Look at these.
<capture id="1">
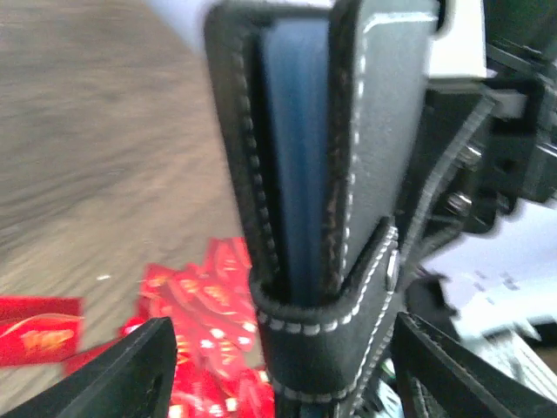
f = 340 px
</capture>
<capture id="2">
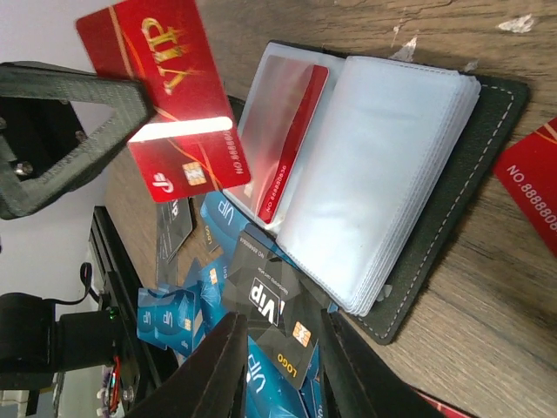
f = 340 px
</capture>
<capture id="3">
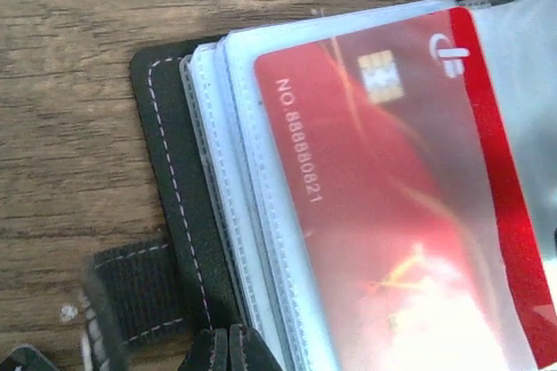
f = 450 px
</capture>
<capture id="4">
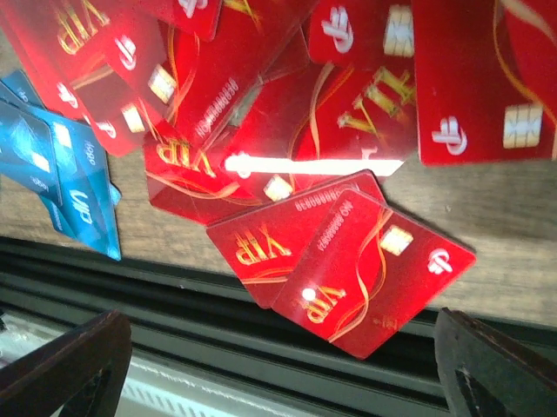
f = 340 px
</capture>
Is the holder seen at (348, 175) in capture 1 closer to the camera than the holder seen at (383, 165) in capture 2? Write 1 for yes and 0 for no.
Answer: 1
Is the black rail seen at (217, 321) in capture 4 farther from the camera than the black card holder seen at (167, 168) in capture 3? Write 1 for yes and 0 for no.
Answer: 1
